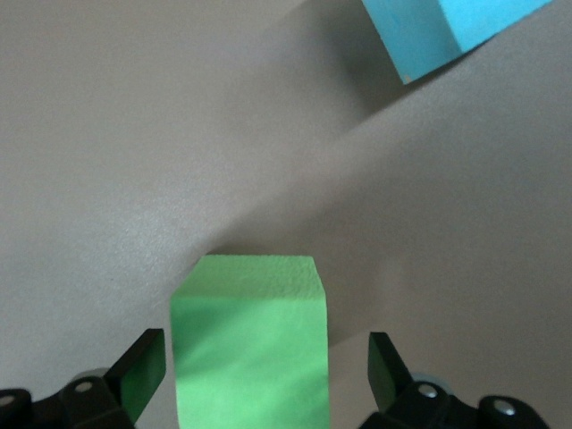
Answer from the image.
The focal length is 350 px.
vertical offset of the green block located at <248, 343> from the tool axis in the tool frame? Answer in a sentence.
Measured in the wrist cam image, the green block located at <248, 343>'s vertical distance from the end effector's aim line is 1.8 cm up.
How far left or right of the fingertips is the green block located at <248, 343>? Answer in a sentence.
I need to move sideways to line up with the green block located at <248, 343>, and the move is 0.5 cm to the left.
